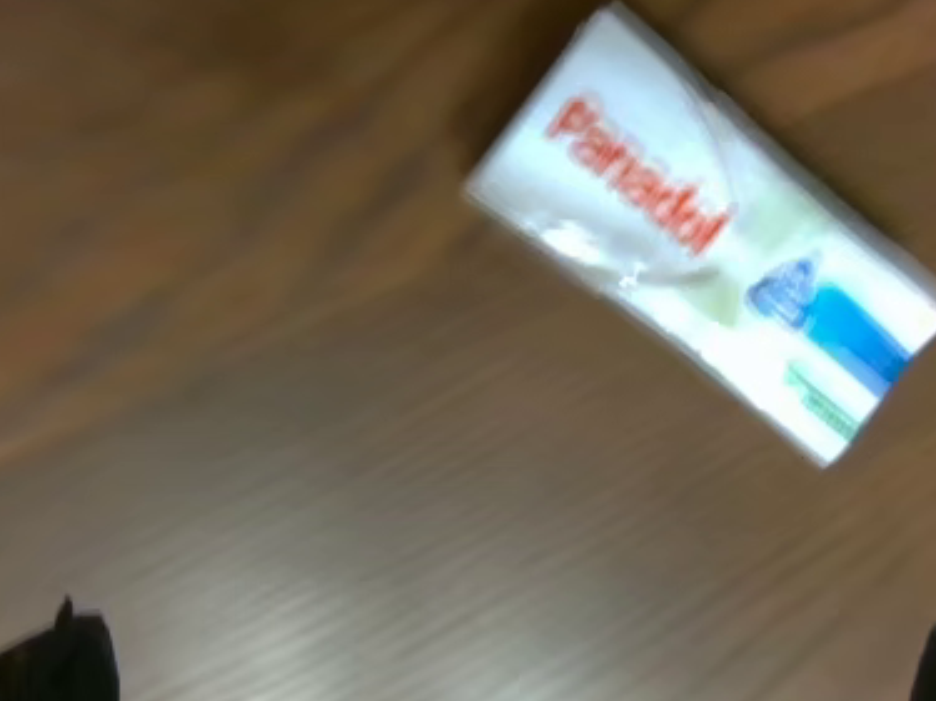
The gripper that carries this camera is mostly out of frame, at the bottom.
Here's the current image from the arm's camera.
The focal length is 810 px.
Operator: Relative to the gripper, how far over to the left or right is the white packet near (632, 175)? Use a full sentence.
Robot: To line the gripper up with the white packet, it needs to move 2.7 centimetres to the right.
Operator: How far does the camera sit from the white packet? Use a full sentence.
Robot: The white packet has a depth from the camera of 18.7 centimetres.
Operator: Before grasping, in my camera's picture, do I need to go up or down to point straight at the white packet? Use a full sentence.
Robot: For the jaws to point directly at the white packet, the camera frame direction is up.
